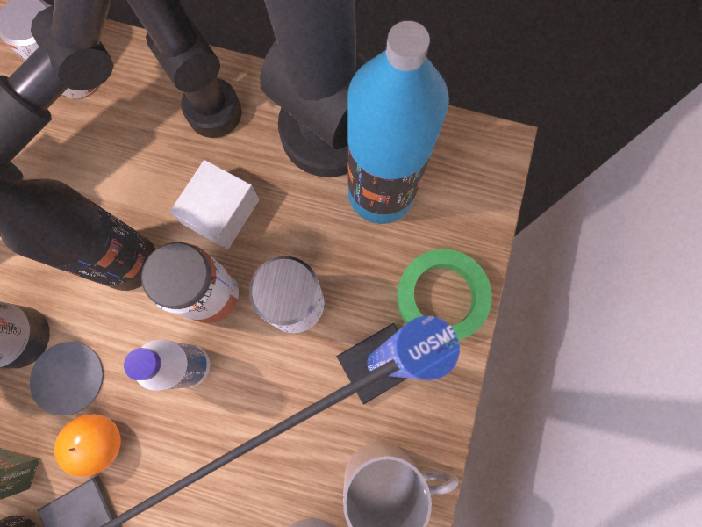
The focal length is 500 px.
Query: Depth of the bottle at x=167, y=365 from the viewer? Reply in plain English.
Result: Roughly 49.4cm.
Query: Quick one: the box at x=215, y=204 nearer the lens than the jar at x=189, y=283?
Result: No.
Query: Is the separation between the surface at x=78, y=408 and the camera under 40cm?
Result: No.
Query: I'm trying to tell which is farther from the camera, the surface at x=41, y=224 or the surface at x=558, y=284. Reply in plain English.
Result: The surface at x=558, y=284, by depth.
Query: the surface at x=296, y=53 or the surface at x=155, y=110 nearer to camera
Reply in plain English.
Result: The surface at x=296, y=53 is the nearer one.
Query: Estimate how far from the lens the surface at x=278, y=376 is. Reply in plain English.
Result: Estimated at 61.2cm.
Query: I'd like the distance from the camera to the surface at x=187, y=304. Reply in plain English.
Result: Depth: 49.7cm.
